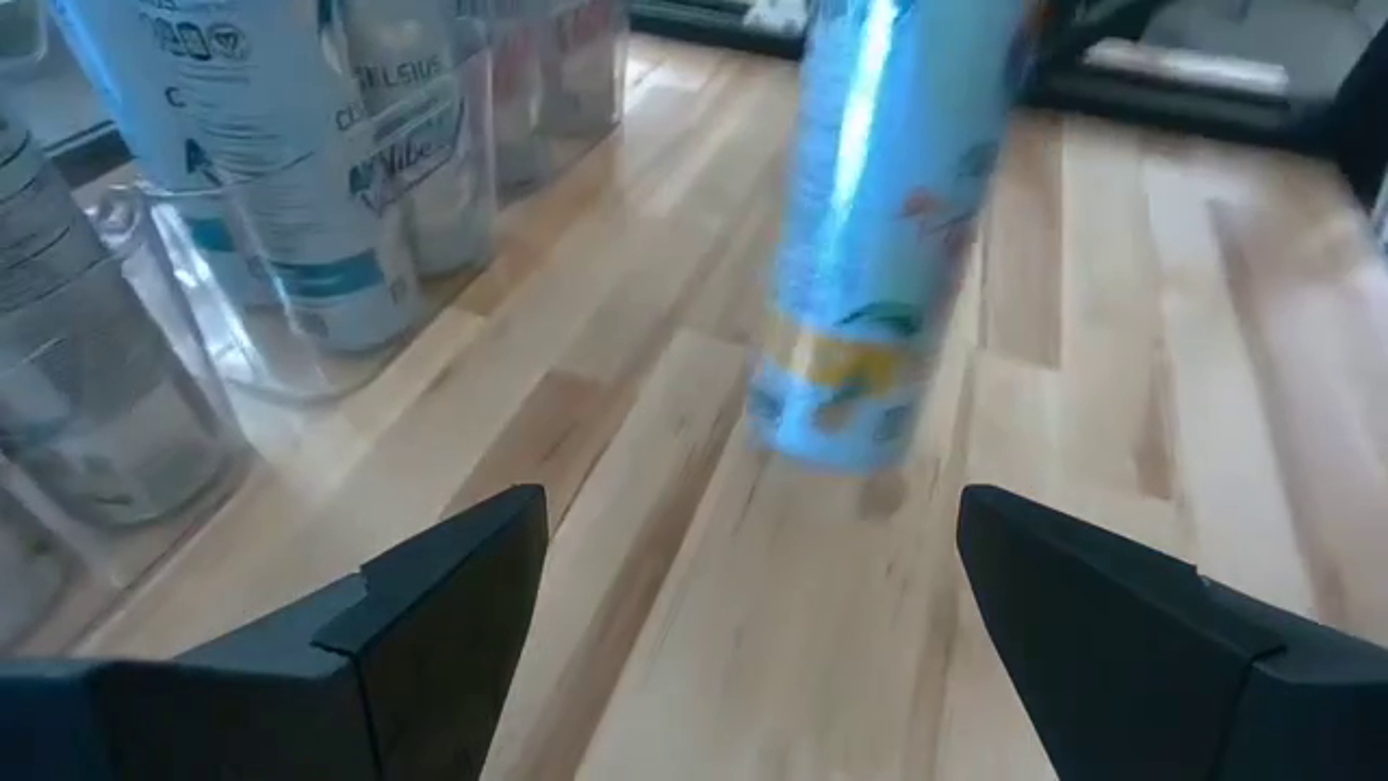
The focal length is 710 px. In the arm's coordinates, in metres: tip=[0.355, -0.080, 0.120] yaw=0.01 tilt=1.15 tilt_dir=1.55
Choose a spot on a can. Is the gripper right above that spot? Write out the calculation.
Can: pixel (914, 61)
Where the gripper would land: below the image
Gap right in the image ≈ 0.039 m
Gap up in the image ≈ 0.108 m
Image right, in the arm's axes = (cos(yaw), sin(yaw)) = (cos(0.01), sin(0.01)) = (1.000, 0.010)
Image up, in the arm's axes = (-sin(yaw), cos(yaw)) = (-0.010, 1.000)
Move = gap right · image right + gap up · image up = 0.039 · (1.000, 0.010) + 0.108 · (-0.010, 1.000) = (0.038, 0.108) m
New position = tip + move = (0.355, -0.080) + (0.038, 0.108) = (0.393, 0.028) m
Distance to move = √(0.038² + 0.108²) = 0.114 m
Lined up (within 0.02 m)? 0.114 ≥ 0.02, so no
